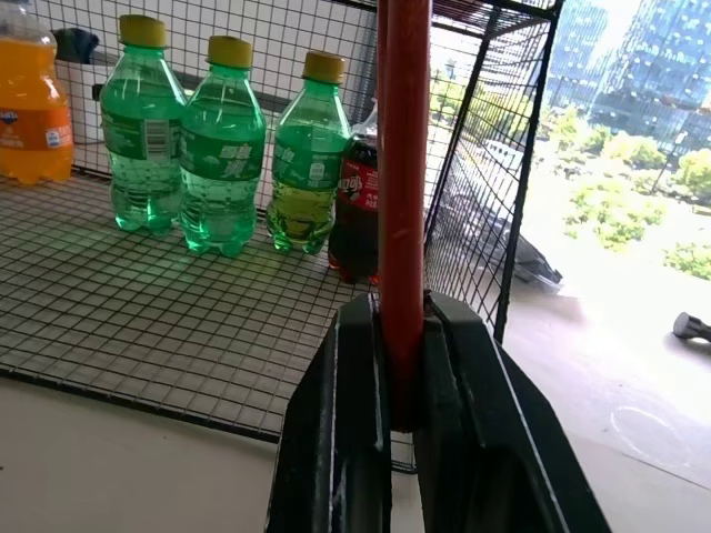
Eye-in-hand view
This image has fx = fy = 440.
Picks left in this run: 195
Please compute the straight-line distance between the point seen at (402,189) and the dark cola bottle seen at (356,212). Use inches. Answer in a sentence.
The dark cola bottle seen at (356,212) lies at a distance from the point seen at (402,189) of about 10.3 in.
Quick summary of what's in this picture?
A black gripper holds a long red object upright in front of a black wire mesh rack with soft drink bottles on it, with bright windows to the right.
Quick one: depth of point (191,376) (inches)? Answer in a sentence.
By my estimate, point (191,376) is 9.3 in from the camera.
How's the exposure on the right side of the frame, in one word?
Overexposed
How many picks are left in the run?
There are 195 picks left in the run.
Please verify whether the lens is less than 29 in from the dark cola bottle seen at (356,212). Write 1 for yes and 0 for no.
1
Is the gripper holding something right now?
Yes, it has something long and red between its jaws.
